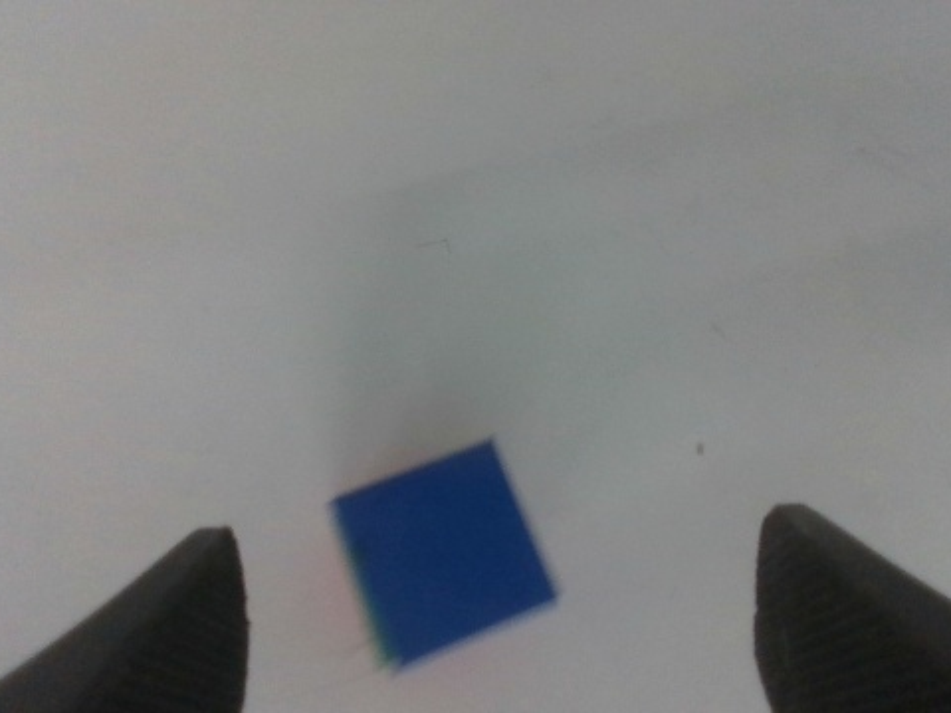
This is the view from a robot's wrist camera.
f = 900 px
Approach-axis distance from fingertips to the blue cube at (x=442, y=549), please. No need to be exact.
Roughly 0.13m ahead of the tips.

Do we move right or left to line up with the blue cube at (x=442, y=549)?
Should be left.

